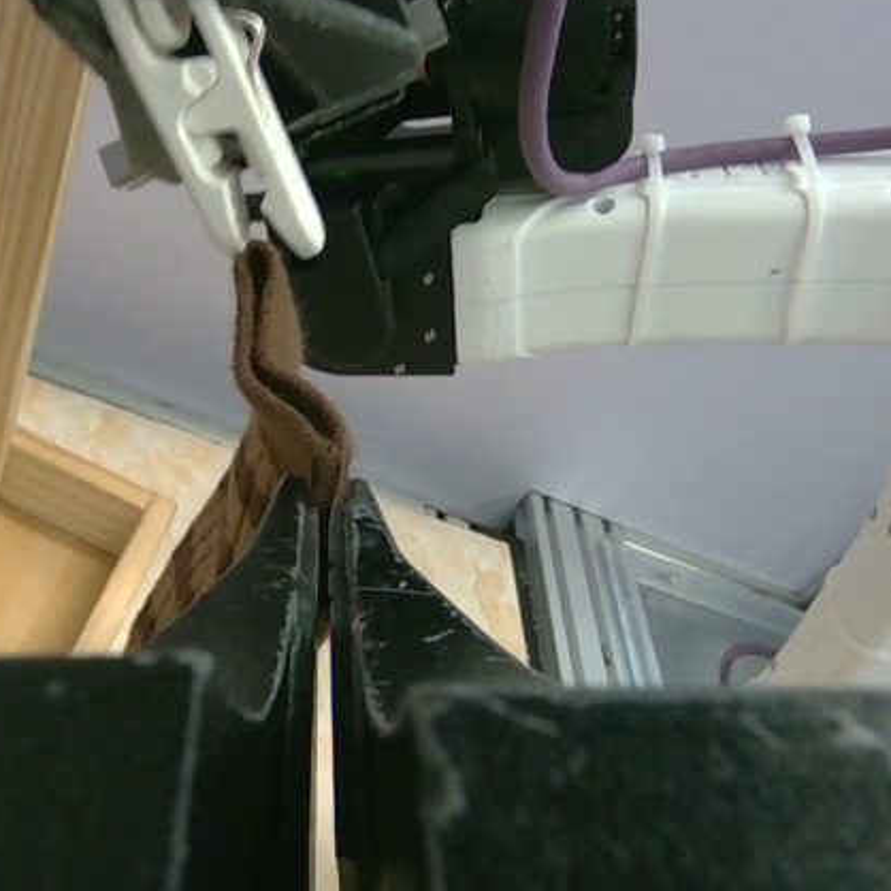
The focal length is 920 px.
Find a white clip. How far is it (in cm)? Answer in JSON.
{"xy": [207, 101], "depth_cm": 13.1}
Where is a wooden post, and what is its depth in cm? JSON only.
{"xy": [26, 71], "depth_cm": 36.9}
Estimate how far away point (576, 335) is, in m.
0.30
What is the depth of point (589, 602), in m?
0.70
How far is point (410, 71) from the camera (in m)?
0.18
